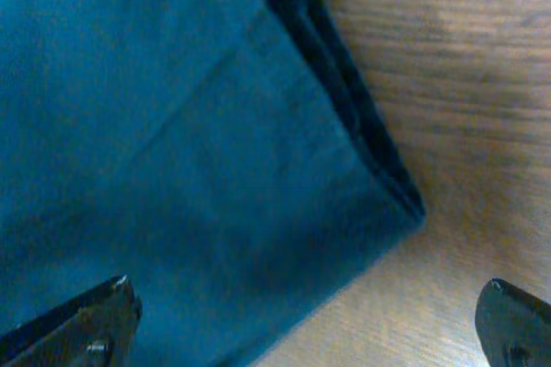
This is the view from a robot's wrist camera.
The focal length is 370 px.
The dark blue garment at (172, 158): offset from the fingertips, in the hand frame?
=> The dark blue garment at (172, 158) is 5.6 cm to the left, 0.9 cm up and 6.7 cm forward.
